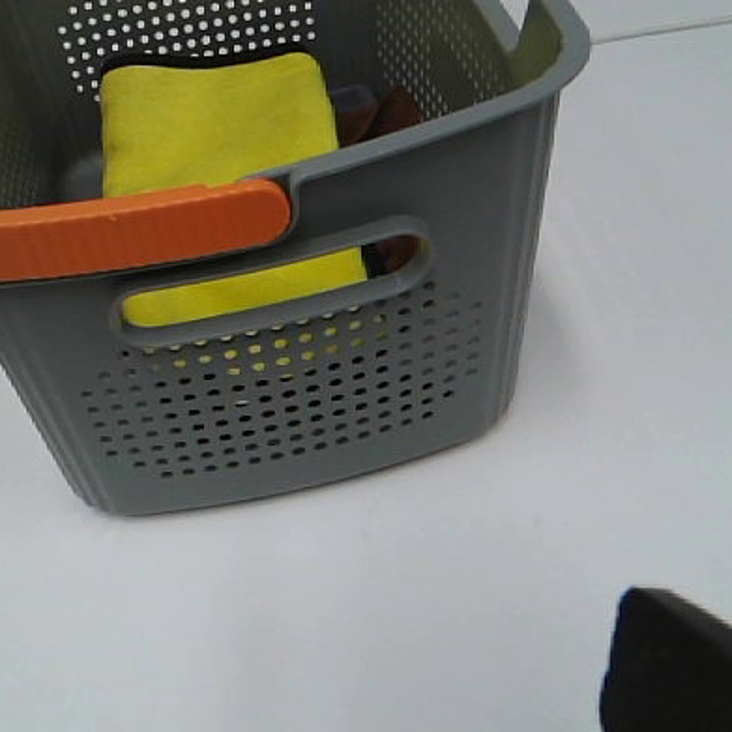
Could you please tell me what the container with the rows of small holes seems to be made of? It seems to be made of plastic.
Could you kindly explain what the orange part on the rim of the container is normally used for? It is normally used as a handle for carrying the container.
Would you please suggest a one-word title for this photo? Basket
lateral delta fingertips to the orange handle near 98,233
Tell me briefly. Close to 4.2 cm to the left.
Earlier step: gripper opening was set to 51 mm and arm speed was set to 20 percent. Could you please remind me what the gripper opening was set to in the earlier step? The gripper opening was set to 51 mm.
